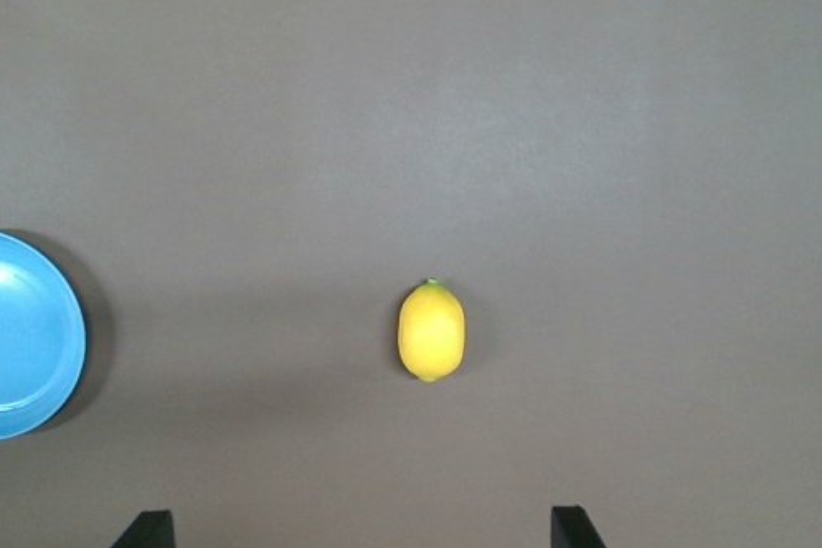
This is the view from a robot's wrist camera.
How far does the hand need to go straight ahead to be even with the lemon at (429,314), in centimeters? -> 39.0 centimeters
